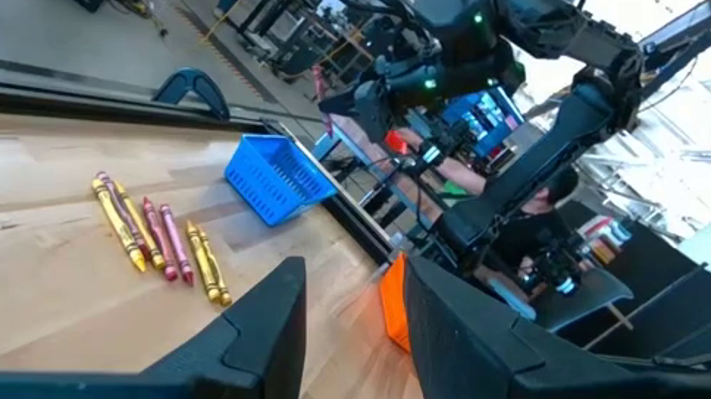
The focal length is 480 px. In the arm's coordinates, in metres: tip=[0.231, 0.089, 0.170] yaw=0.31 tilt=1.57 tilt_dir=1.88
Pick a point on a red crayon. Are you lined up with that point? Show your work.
Red crayon: at (165, 209)
Going straight down, the gripper lands: below the picture
Gap right in the picture ~ -0.045 m
Gap up in the picture ~ 0.296 m
Picture right, in the arm's axes = (cos(yaw), sin(yaw)) = (cos(0.31), sin(0.31)) = (0.952, 0.305)
Picture up, in the arm's axes = (-sin(yaw), cos(yaw)) = (-0.305, 0.952)
Move = gap right * picture right + gap up * picture up = -0.045 * (0.952, 0.305) + 0.296 * (-0.305, 0.952) = (-0.133, 0.268) m
Goal = tip + move = (0.231, 0.089) + (-0.133, 0.268) = (0.098, 0.357) m
Length of the move = sqrt((-0.133)**2 + 0.268**2) = 0.299 m
Lined up (within 0.02 m)? 0.299 >= 0.02, so no
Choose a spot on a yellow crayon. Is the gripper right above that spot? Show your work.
Yellow crayon: at (100, 188)
Going straight down, the gripper lands: below the picture
Gap right in the picture ~ -0.094 m
Gap up in the picture ~ 0.261 m
Picture right, in the arm's axes = (cos(yaw), sin(yaw)) = (cos(0.31), sin(0.31)) = (0.952, 0.305)
Picture up, in the arm's axes = (-sin(yaw), cos(yaw)) = (-0.305, 0.952)
Move = gap right * picture right + gap up * picture up = -0.094 * (0.952, 0.305) + 0.261 * (-0.305, 0.952) = (-0.169, 0.220) m
Goal = tip + move = (0.231, 0.089) + (-0.169, 0.220) = (0.062, 0.309) m
Length of the move = sqrt((-0.169)**2 + 0.220**2) = 0.277 m
Lined up (within 0.02 m)? 0.277 >= 0.02, so no
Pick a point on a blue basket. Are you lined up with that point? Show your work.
Blue basket: at (273, 175)
Going straight down, the gripper lands: below the picture
Gap right in the picture ~ 0.025 m
Gap up in the picture ~ 0.426 m
Picture right, in the arm's axes = (cos(yaw), sin(yaw)) = (cos(0.31), sin(0.31)) = (0.952, 0.305)
Picture up, in the arm's axes = (-sin(yaw), cos(yaw)) = (-0.305, 0.952)
Move = gap right * picture right + gap up * picture up = 0.025 * (0.952, 0.305) + 0.426 * (-0.305, 0.952) = (-0.106, 0.413) m
Goal = tip + move = (0.231, 0.089) + (-0.106, 0.413) = (0.125, 0.502) m
Length of the move = sqrt((-0.106)**2 + 0.413**2) = 0.426 m
Lined up (within 0.02 m)? 0.426 >= 0.02, so no
